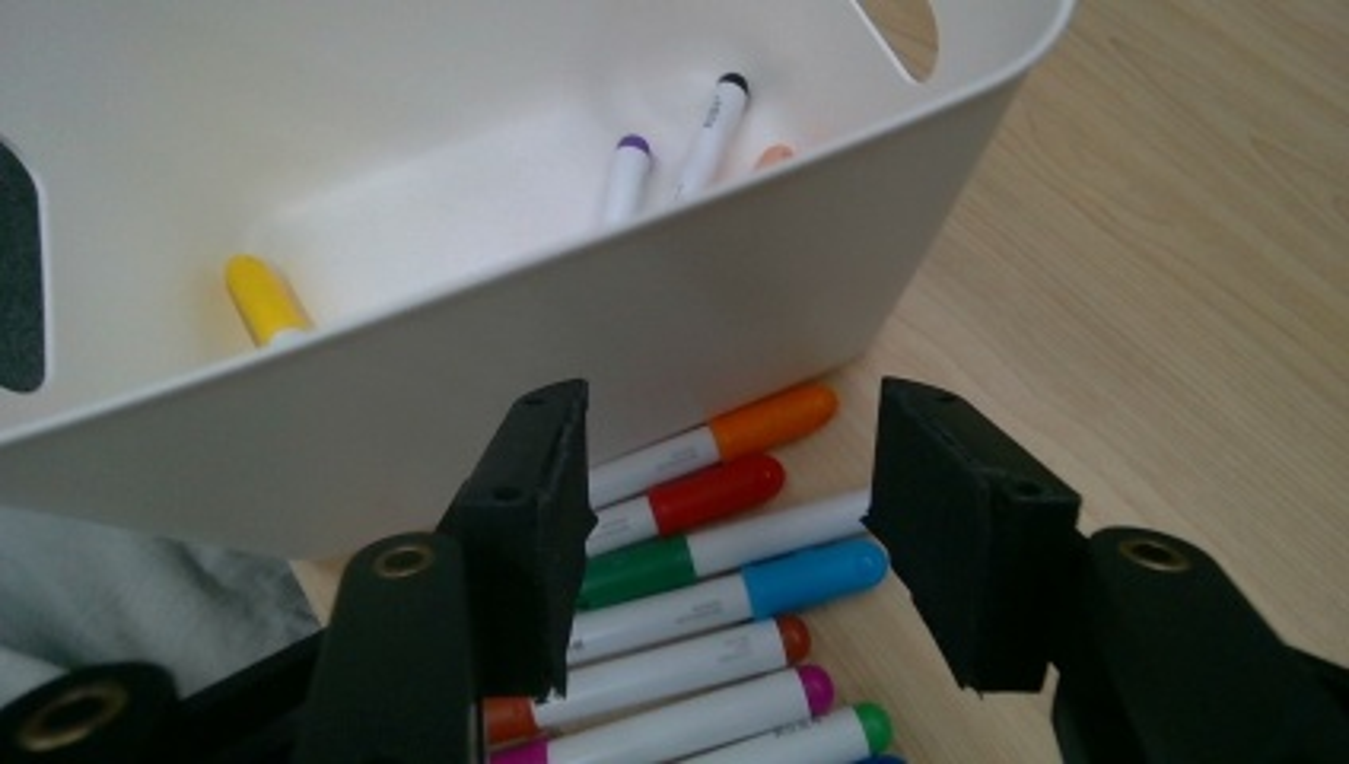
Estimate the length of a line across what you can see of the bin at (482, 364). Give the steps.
Real size ≈ 24.4 cm
Edge pixels: (42, 280), (908, 280)
Size in the image = 908 − 42 = 866 px
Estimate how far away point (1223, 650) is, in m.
0.056
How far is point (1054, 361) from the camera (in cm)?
26.1
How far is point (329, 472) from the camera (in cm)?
16.3
